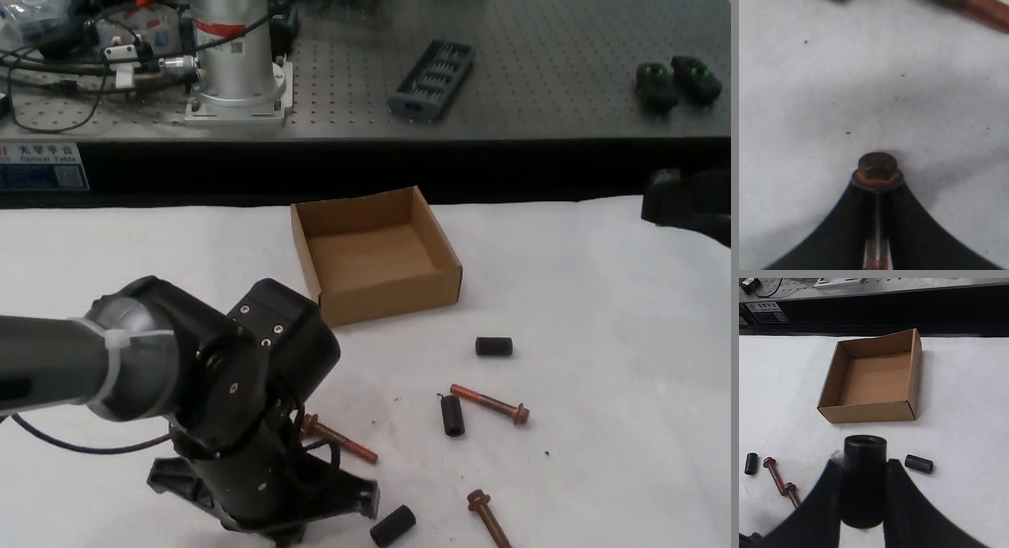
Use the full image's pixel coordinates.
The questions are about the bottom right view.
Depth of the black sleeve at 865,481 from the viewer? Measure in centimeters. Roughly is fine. 11 centimeters.
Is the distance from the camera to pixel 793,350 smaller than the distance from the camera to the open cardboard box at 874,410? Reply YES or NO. NO.
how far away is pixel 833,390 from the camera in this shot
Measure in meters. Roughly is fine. 0.47 meters.
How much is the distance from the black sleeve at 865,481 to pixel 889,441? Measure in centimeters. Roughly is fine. 30 centimeters.
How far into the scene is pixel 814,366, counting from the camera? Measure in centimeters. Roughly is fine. 56 centimeters.
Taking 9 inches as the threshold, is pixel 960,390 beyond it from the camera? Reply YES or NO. YES.
